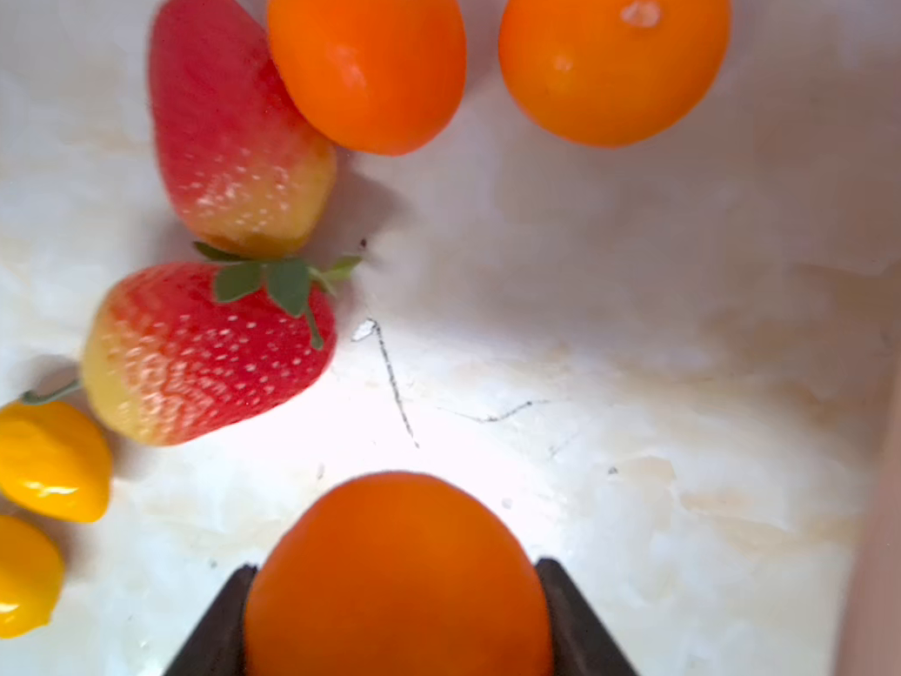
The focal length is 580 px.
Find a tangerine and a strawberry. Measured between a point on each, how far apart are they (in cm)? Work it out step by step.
Tangerine: pixel (620, 8), depth: about 10.8 cm
Strawberry: pixel (249, 167), depth: about 12.3 cm
Gap across the image: about 7.7 cm
Depth gap = 12.3 - 10.8 = 1.5 cm
Distance = sqrt(gap across the image^2 + depth gap^2) = sqrt(7.7^2 + 1.5^2) = 7.8 cm
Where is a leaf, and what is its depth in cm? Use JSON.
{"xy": [237, 279], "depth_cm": 12.3}
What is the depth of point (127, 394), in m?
0.132
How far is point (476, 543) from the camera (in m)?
0.081
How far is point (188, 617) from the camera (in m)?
0.176
